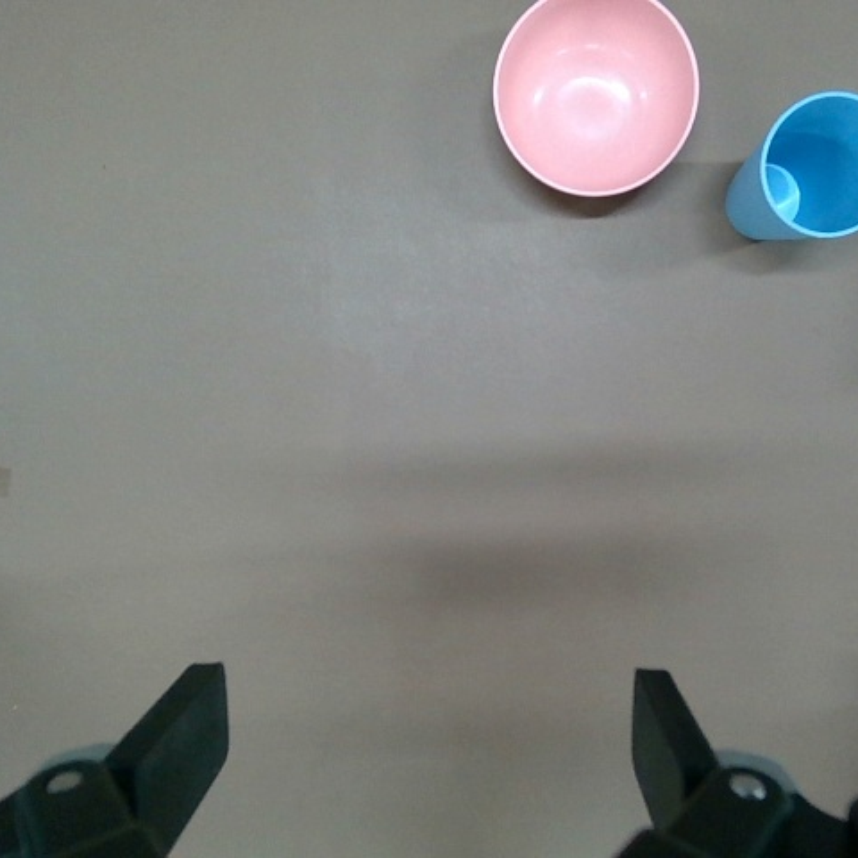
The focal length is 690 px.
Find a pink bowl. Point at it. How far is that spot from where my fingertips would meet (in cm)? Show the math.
Where the fingertips would meet: pixel (436, 683), depth ≈ 16.4 cm
Pink bowl: pixel (597, 75), depth ≈ 48.6 cm
Forward = object depth − fingertip depth = 48.6 − 16.4 = 32.2 cm
Right of the fingertips ≈ 9.3 cm
Down from the fingertips ≈ -31.1 cm
Total distance = √(forward² + right² + down²) = √(32.2² + 9.3² + (-31.1)²) = 45.7 cm
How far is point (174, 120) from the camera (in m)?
0.512
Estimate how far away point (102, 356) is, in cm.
53.5
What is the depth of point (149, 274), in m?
0.526
